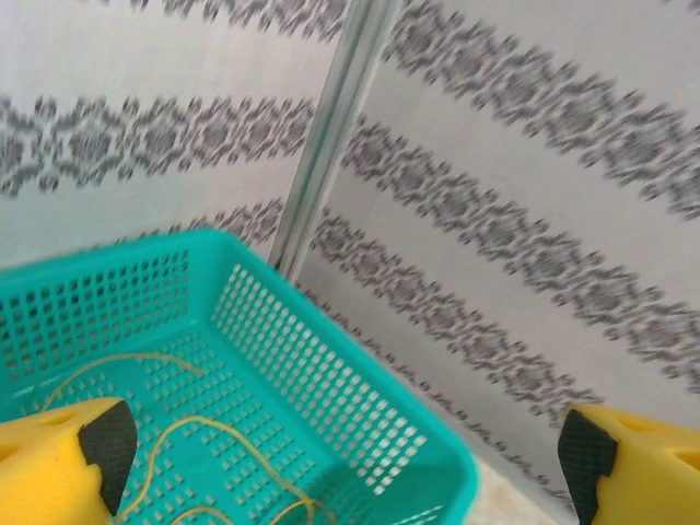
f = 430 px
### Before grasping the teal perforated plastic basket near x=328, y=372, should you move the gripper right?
No.

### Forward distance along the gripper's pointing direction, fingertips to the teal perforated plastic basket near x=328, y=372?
Approx. 0.246 metres.

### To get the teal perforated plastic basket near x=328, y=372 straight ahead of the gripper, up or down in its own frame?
Down.

